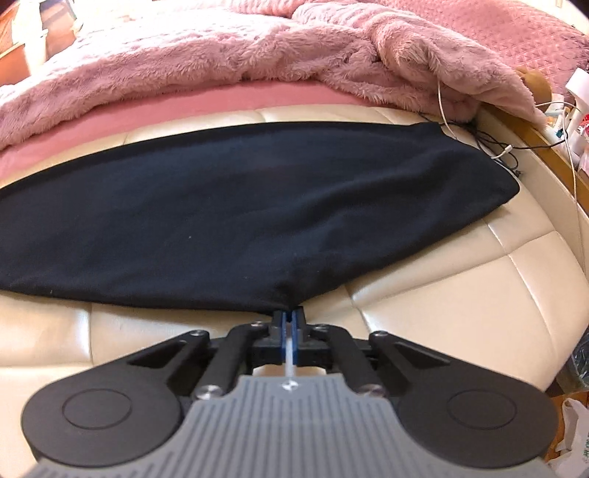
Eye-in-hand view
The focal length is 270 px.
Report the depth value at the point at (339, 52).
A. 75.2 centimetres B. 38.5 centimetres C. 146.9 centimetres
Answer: B. 38.5 centimetres
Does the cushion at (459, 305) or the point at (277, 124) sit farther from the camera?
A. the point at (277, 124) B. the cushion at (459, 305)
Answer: A. the point at (277, 124)
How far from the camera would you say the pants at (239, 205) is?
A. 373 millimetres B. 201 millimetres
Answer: B. 201 millimetres
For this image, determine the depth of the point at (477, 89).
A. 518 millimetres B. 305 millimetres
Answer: B. 305 millimetres
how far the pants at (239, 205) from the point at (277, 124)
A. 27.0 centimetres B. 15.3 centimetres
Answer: B. 15.3 centimetres
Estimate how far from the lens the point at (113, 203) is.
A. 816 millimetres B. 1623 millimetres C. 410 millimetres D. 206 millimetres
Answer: D. 206 millimetres
